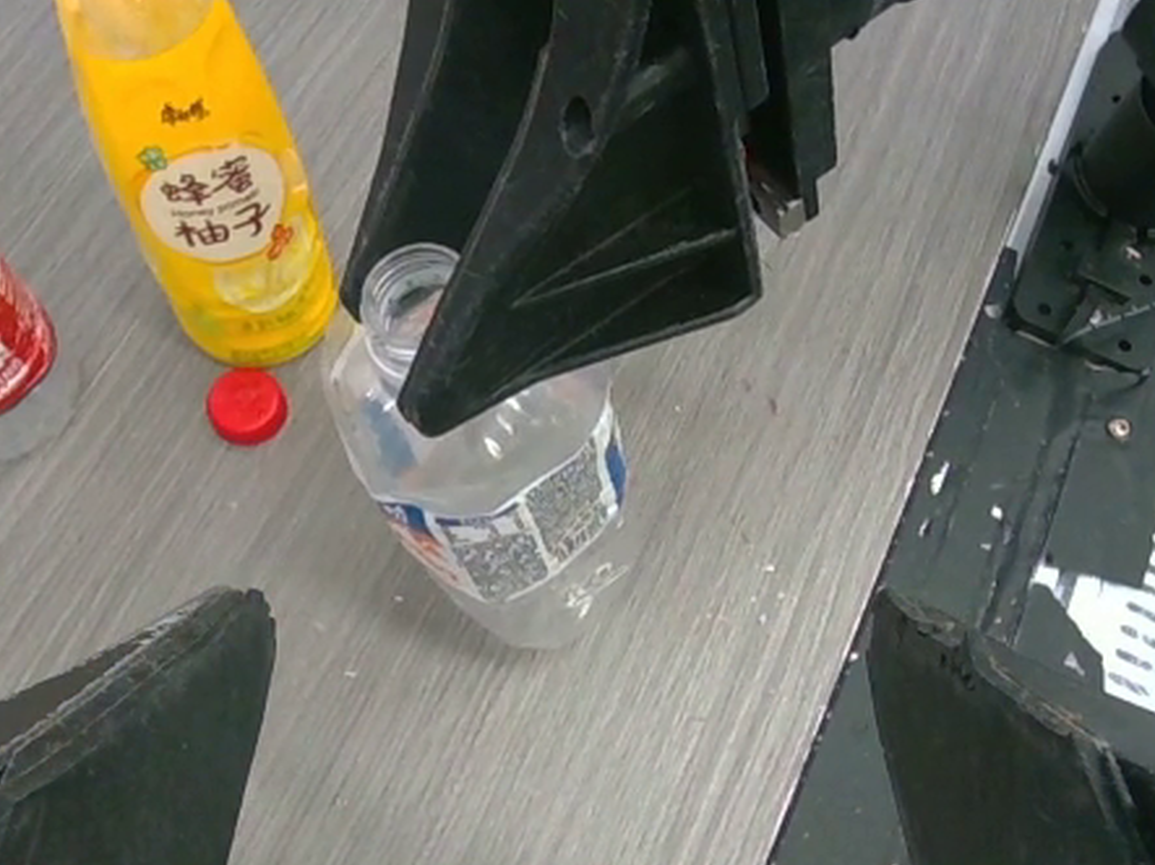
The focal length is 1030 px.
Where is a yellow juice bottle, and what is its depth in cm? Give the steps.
Location: (196, 144)
Opposite edges: (93, 136), (263, 62)
Apparent span = sqrt((263 - 93)^2 + (136 - 62)^2) = 185 px
Actual span ≈ 5.6 cm
Distance = focal length * actual span / apparent span = 1030 * 5.6 / 185 = 31.2 cm
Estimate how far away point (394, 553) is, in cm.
41.4
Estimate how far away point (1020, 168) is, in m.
0.512
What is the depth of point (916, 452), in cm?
45.1
